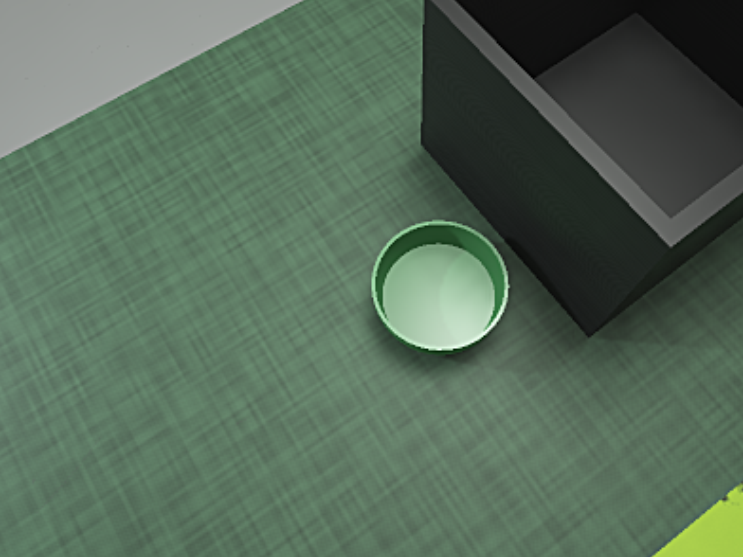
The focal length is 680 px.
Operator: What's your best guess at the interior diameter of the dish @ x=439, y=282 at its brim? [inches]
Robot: 2.7
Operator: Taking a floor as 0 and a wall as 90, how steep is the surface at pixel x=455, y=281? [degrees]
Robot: 0
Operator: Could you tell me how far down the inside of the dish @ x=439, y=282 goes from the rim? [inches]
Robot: 0.8
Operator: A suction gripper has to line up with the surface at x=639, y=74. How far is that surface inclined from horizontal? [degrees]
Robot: 0
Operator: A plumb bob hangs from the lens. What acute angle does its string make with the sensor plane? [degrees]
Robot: 70
